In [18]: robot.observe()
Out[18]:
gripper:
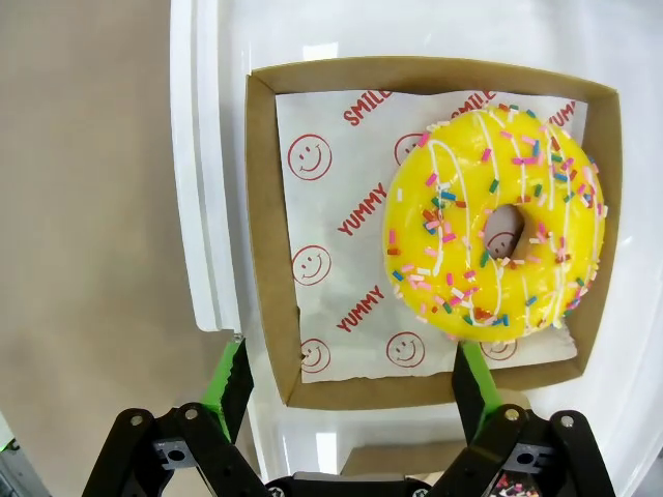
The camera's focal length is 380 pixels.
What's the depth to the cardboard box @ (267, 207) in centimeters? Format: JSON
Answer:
{"value_cm": 14.1}
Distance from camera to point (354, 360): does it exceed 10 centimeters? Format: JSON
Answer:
{"value": true}
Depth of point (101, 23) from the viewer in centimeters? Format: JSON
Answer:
{"value_cm": 13.6}
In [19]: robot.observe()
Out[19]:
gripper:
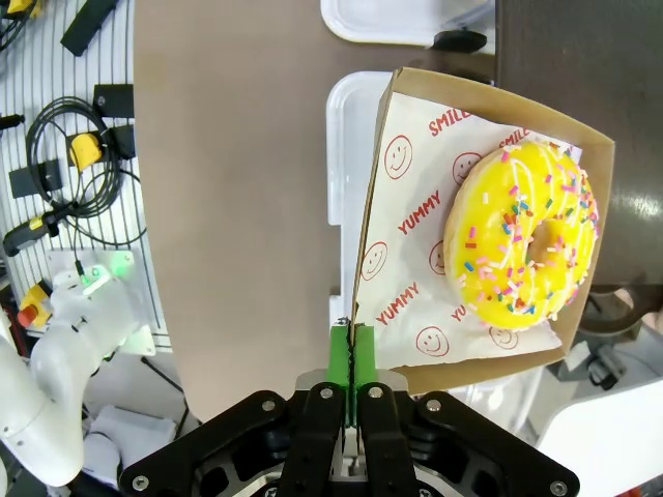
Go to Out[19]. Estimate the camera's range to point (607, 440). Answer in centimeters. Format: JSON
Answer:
{"value_cm": 73.9}
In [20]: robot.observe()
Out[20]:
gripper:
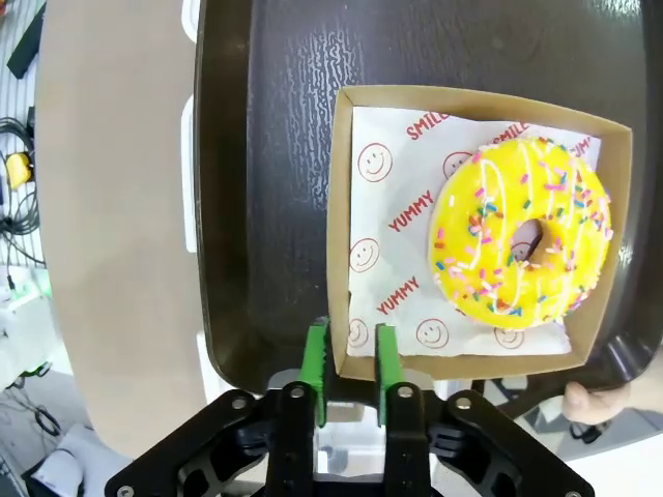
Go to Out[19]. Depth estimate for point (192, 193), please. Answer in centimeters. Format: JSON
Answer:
{"value_cm": 46.0}
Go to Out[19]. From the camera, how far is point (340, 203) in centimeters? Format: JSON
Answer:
{"value_cm": 44.2}
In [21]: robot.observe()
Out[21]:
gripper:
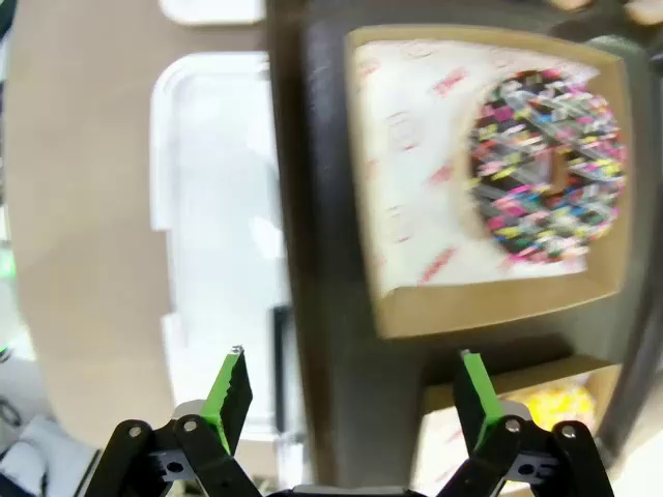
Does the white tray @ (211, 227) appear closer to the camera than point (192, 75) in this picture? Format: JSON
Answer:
{"value": false}
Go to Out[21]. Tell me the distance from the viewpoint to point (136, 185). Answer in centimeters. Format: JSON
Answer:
{"value_cm": 37.1}
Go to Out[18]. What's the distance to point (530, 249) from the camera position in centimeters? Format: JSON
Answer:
{"value_cm": 13.0}
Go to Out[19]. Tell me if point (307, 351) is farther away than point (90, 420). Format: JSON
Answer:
{"value": false}
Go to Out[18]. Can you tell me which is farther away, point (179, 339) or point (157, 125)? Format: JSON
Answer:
{"value": "point (179, 339)"}
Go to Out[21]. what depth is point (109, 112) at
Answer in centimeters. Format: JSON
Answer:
{"value_cm": 34.2}
